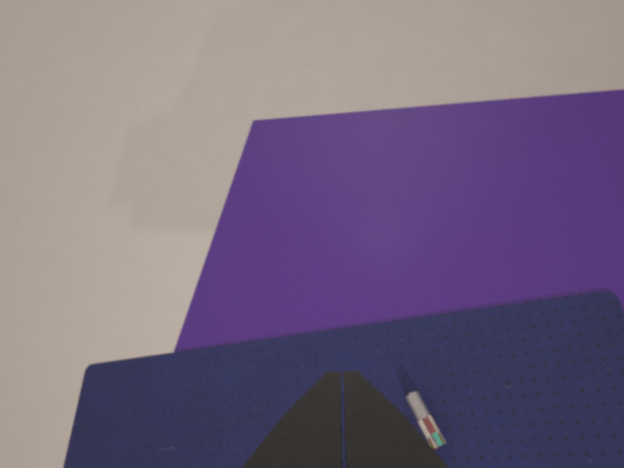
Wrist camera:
Q: What is the depth separation between the battery at pixel column 425, row 419 and the point at column 259, row 227, the farther of the two? A rough figure will do.
A: 196 millimeters
Q: What is the depth separation between the point at column 253, row 384 and the point at column 434, row 31, the farther of the two? A rough figure will do.
A: 1028 millimeters
Q: What is the depth separation between the point at column 448, row 387 and the point at column 35, row 242, the farther of the two? A rough figure will do.
A: 1546 millimeters
Q: Kindly provide the distance between the point at column 13, row 200 and the battery at pixel column 425, row 419. A rough figure will do.
A: 2494 millimeters
Q: What depth would a depth sensor at the camera report for the point at column 561, row 321? A rough figure will do.
A: 359 millimeters
Q: What's the spatial distance between the point at column 448, row 387 and the point at column 561, row 321? A rough figure will do.
A: 124 millimeters
Q: i need the depth for the point at column 13, row 200
A rough figure will do.
A: 2161 millimeters
